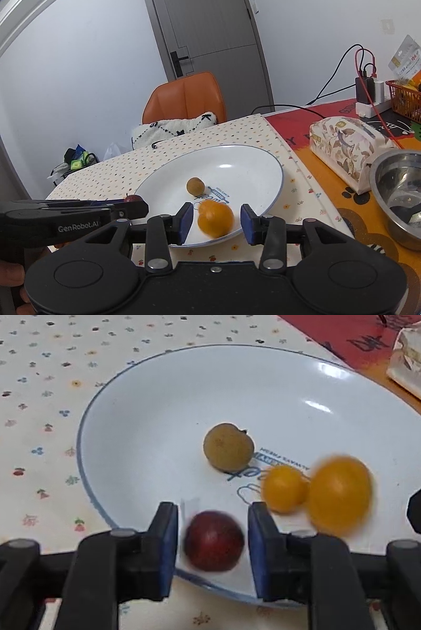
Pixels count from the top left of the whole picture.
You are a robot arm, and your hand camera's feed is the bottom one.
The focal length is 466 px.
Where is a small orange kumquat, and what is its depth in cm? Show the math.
Pixel: (284, 489)
Edges: (285, 465), (285, 515)
Size in pixels = 515 - 465 = 50 px
Actual size ≈ 2.5 cm
Depth = focal length · actual size / size in pixels = 466 · 2.5 / 50 = 23.3 cm
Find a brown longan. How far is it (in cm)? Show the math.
Pixel: (229, 447)
Edges: (204, 436), (250, 460)
Size in pixels = √((250 - 204)² + (460 - 436)²) = 52 px
Actual size ≈ 2.9 cm
Depth = focal length · actual size / size in pixels = 466 · 2.9 / 52 = 26.0 cm
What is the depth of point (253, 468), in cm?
27.4
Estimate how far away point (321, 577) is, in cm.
8.4
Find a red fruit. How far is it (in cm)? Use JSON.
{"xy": [213, 540], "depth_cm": 14.0}
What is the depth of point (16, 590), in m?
0.075
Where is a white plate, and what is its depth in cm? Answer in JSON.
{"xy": [159, 418], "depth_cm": 28.4}
